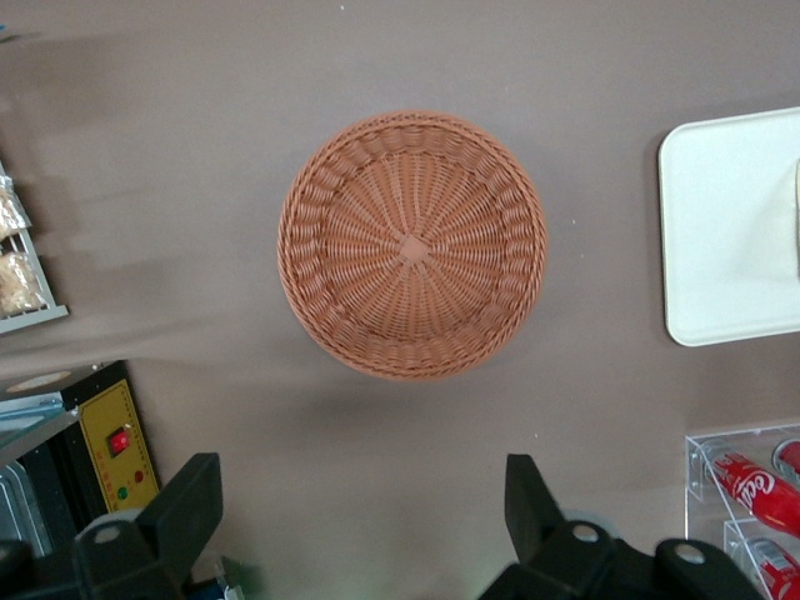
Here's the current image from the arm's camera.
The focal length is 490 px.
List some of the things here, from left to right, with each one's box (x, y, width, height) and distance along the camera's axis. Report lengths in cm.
clear plastic snack bag: [0, 252, 45, 64], 56.6 cm
clear plastic snack bag: [0, 176, 30, 65], 54.8 cm
gray wire rack: [0, 230, 69, 105], 56.3 cm
black and yellow appliance: [0, 361, 159, 193], 50.6 cm
round wicker basket: [278, 111, 270, 269], 56.9 cm
white tray: [660, 108, 140, 238], 57.4 cm
clear plastic organizer: [685, 425, 115, 174], 65.0 cm
red soda can: [701, 440, 99, 98], 52.9 cm

